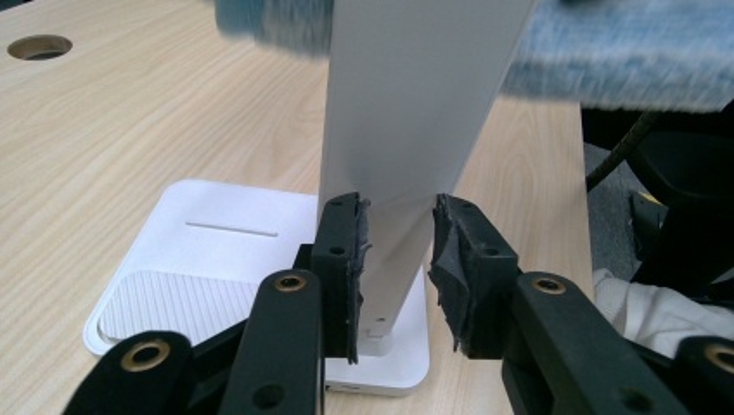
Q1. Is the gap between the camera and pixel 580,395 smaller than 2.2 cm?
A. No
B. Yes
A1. A

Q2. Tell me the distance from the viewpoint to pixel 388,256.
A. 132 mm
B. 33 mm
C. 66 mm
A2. A

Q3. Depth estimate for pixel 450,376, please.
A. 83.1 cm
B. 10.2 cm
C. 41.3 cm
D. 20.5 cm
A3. D

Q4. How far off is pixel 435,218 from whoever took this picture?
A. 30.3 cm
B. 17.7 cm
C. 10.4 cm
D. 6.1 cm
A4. C

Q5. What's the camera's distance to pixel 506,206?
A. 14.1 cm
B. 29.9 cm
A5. B

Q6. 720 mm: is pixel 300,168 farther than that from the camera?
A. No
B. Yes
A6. A

